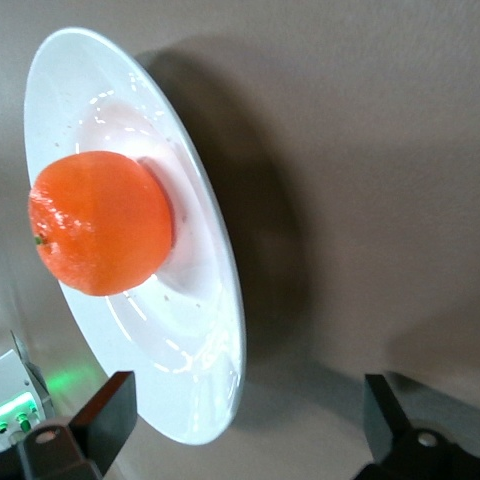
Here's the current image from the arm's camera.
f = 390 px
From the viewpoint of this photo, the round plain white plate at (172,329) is 25 cm away.
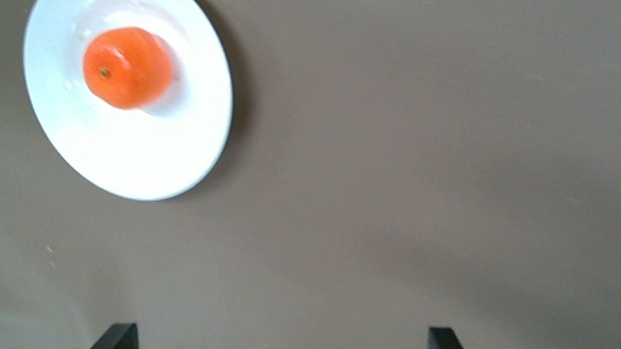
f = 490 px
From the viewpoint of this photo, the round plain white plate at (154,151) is 50 cm away.
